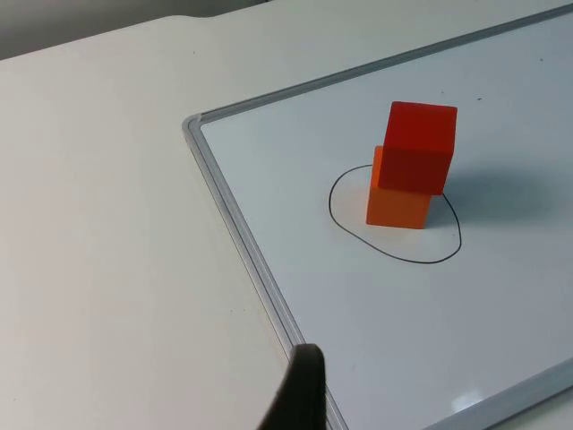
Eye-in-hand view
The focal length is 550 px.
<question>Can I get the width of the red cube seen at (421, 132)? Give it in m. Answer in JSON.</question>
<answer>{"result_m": 0.049}</answer>
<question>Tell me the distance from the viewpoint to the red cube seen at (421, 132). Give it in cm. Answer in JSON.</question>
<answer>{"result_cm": 41.0}</answer>
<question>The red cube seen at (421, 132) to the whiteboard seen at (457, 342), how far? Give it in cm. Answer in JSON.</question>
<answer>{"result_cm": 15.9}</answer>
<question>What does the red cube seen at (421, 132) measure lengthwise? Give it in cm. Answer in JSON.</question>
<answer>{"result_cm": 6.9}</answer>
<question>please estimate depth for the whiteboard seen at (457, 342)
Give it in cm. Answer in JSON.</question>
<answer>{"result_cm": 41.2}</answer>
